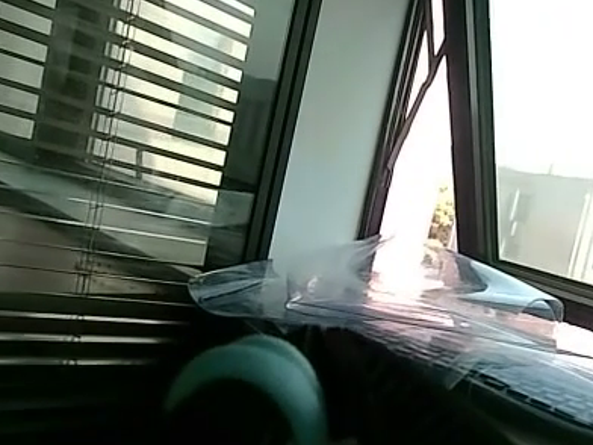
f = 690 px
**Question:** Is it the case that point (531, 14) lies farther from the camera than point (171, 211)? Return a boolean.
**Answer:** true

**Question:** What depth would a depth sensor at the camera report for point (310, 52)? Give it in cm. Just the number.
**Answer:** 59.8

**Question:** Point (232, 103) is how far from point (392, 118)? Give it in cm. Just the number.
**Answer:** 17.5

**Question:** depth of point (232, 103)
Give it in cm. Just the number.
**Answer:** 59.2

**Question:** Depth reading at point (43, 289)? Give it in cm. Just the number.
**Answer:** 54.1

**Question:** How far back from the lens is point (392, 118)? Give it in cm. Just the number.
**Answer:** 68.1

